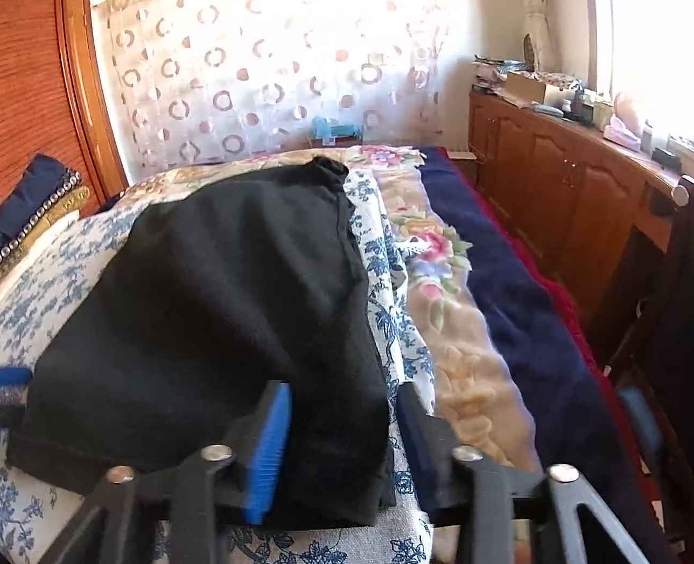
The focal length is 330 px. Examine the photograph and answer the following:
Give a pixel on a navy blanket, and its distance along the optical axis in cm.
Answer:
(505, 284), 64.7 cm

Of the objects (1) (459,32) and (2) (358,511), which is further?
(1) (459,32)

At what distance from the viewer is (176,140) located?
6.015 ft

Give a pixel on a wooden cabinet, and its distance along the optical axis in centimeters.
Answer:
[559,176], 107.3 centimeters

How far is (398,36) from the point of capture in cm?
152.1

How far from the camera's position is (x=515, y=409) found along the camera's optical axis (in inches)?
16.54

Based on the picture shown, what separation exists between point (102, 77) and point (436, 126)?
219.0 cm

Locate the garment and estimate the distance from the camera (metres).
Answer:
(236, 305), 0.185 metres

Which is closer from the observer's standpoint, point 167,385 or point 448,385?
point 167,385

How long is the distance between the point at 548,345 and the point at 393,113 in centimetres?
171.2

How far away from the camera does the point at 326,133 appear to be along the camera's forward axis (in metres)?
1.800

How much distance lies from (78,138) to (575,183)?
74.84 inches

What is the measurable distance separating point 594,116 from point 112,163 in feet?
8.851

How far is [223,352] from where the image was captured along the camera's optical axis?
7.16 inches

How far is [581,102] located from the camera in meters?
1.105

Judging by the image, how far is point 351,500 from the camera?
4.78 inches

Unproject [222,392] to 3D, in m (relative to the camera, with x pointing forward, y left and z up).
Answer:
(0.174, 0.071, -0.062)

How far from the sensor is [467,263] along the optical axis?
717 mm

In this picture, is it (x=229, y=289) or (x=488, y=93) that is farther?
(x=488, y=93)

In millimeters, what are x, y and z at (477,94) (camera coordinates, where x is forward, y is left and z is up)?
(1632, -752, 1101)
